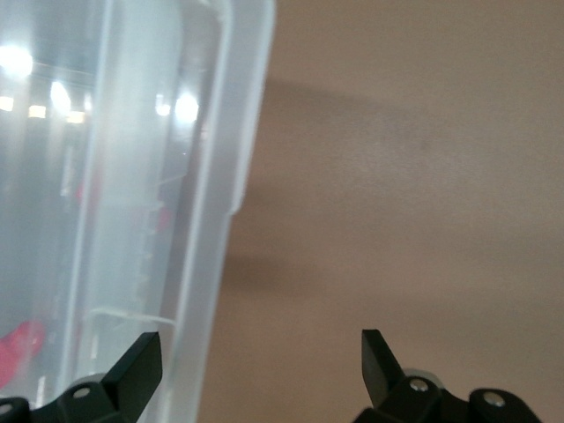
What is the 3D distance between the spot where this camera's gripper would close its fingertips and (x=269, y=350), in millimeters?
171

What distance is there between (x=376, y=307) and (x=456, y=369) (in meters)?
0.100

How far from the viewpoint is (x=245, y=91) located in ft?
0.947

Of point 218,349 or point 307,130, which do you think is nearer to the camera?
point 307,130

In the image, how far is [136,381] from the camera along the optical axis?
0.408ft

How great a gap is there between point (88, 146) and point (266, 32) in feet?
0.576

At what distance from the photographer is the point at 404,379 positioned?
4.29 inches

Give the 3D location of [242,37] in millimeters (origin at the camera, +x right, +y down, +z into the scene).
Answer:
(-35, -147, 283)

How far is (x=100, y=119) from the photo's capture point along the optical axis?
275 millimetres

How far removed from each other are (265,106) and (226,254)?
5.31 inches

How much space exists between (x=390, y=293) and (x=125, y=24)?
0.325m

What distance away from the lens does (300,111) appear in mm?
294

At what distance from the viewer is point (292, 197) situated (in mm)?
303

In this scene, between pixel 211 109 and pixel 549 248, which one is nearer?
pixel 211 109

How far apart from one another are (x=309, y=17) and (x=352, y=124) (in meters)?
0.097

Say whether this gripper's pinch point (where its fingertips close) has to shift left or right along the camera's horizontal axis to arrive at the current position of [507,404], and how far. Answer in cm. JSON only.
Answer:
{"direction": "right", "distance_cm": 7.1}

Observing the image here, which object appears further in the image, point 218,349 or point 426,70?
point 218,349

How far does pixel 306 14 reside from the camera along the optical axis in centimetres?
28.4

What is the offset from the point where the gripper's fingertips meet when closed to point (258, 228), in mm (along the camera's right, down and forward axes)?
(-12, -46, 142)

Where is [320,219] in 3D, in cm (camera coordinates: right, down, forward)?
(3.2, 0.6, 30.5)

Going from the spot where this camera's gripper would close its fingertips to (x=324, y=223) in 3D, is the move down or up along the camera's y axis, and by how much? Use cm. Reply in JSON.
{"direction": "up", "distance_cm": 5.0}

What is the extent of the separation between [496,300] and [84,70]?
1.352ft

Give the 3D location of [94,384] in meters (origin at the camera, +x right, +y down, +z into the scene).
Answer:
(-0.061, 0.055, 0.108)

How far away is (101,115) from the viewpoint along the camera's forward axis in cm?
27.4

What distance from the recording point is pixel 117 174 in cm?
28.3
